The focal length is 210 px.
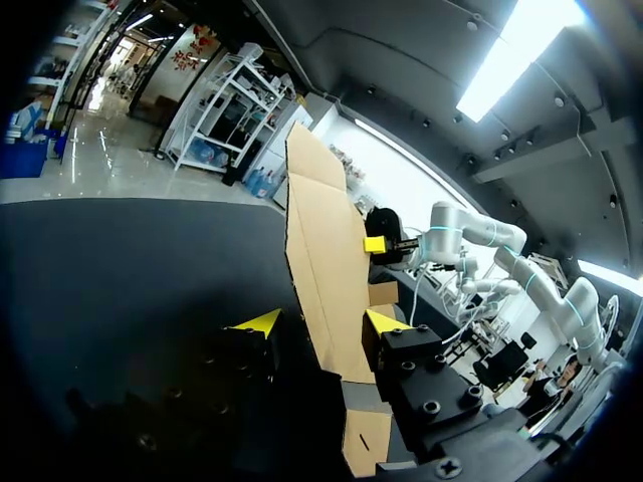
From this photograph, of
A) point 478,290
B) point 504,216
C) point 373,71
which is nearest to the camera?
point 478,290

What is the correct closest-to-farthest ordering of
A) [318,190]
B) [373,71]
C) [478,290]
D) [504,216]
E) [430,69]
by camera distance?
[318,190], [478,290], [430,69], [373,71], [504,216]

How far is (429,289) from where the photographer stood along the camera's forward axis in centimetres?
165.0

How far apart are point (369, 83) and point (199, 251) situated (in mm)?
5015

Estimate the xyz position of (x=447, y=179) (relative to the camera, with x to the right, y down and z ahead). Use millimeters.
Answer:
(2776, -1258, 4057)

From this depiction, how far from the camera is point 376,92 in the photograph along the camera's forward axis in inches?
158.26

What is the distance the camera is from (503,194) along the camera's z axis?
3569 mm

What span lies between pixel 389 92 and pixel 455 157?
6.701ft

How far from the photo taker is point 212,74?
2.069 meters

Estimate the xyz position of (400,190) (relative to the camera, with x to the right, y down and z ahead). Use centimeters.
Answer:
(181.3, -106.5, 470.6)

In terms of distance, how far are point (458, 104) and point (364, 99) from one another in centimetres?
330.3

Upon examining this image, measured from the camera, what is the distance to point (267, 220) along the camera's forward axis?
67.7cm

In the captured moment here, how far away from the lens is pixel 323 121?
452.9cm

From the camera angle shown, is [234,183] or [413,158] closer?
[234,183]

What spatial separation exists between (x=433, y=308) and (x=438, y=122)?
3.938 m

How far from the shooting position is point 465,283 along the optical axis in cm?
122.3

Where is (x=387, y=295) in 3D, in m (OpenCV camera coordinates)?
(0.102, 0.096, 0.318)

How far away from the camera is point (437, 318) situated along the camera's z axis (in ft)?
3.842

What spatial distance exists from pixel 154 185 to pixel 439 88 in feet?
13.709

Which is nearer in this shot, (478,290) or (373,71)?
(478,290)

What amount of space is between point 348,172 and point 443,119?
101.45 inches

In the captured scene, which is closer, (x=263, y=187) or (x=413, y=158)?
(x=263, y=187)

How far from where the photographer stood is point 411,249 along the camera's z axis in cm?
36.6
